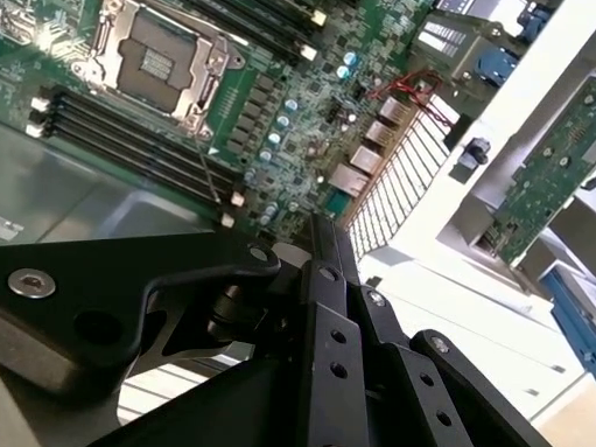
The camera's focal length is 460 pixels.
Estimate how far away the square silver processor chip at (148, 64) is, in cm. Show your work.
Physical size ≈ 6.7 cm
Edges: (132, 98), (176, 8)
Size in pixels = √((176 − 132)² + (98 − 8)²) = 100 px
Depth = focal length × physical size / size in pixels = 460 × 6.7 / 100 = 30.8 cm
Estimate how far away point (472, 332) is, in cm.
45.9
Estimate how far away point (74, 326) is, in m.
0.068
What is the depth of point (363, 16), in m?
0.294
